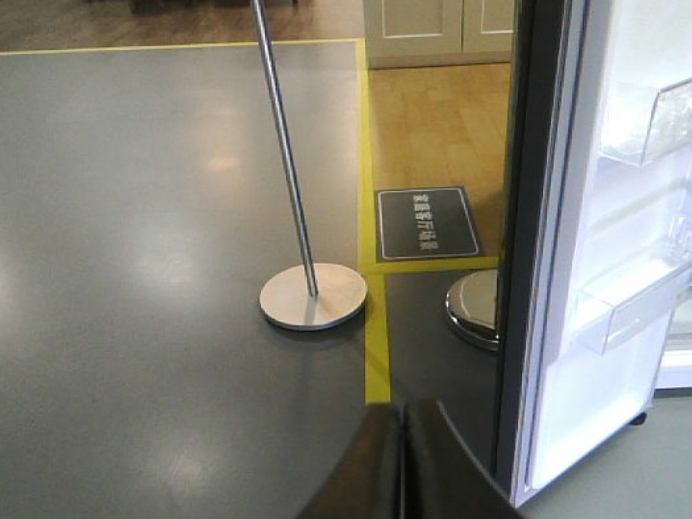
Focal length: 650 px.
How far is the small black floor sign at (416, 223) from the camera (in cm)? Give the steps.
Real size ≈ 29.1 cm
Endpoints: (377, 226), (472, 221)
Apparent size = sqrt((472 - 377)^2 + (226 - 221)^2) = 95 px
Depth = focal length * real size / apparent size = 650 * 29.1 / 95 = 199.1 cm
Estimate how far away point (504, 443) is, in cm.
102.4
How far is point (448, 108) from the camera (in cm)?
281.1
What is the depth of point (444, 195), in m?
2.14
